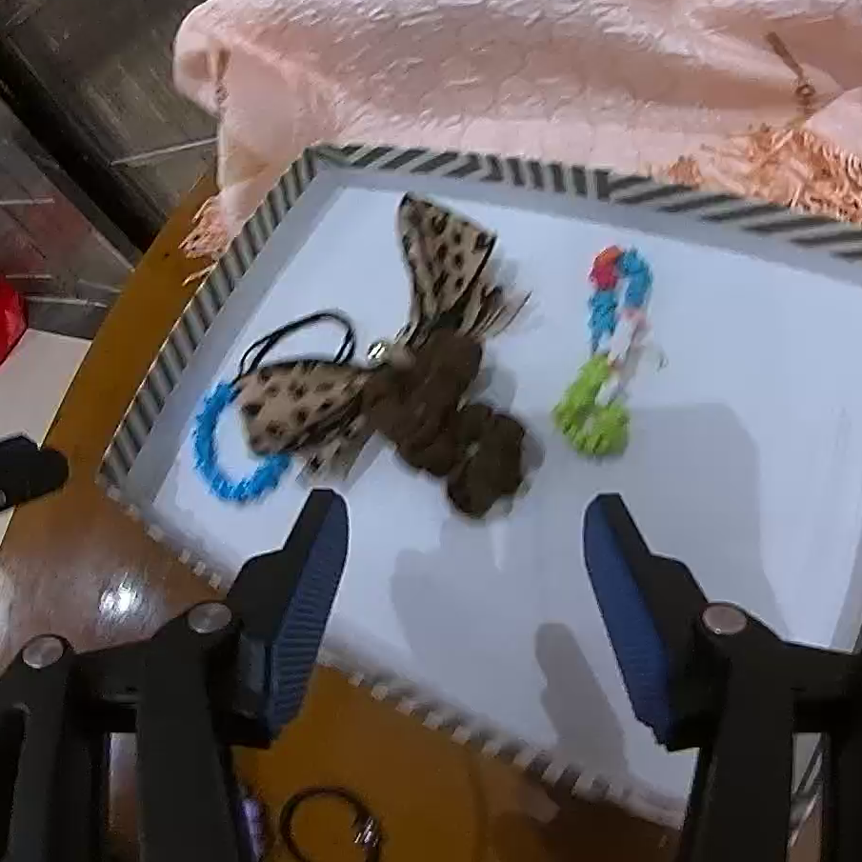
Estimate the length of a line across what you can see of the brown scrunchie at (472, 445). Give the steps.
True size ≈ 7.1 cm
Edges: (405, 355), (499, 498)
Size in the image = √((499 - 405)² + (498 - 355)²) = 171 px
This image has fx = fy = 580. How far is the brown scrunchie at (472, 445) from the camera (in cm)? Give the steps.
Depth = focal length × true size / size in the image = 580 × 7.1 / 171 = 24.1 cm
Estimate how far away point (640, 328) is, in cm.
24.4
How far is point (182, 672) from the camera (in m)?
0.062
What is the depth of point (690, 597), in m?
0.084
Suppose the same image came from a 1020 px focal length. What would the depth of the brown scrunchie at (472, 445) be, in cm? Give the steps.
Depth = focal length × true size / size in the image = 1020 × 7.1 / 171 = 42.4 cm
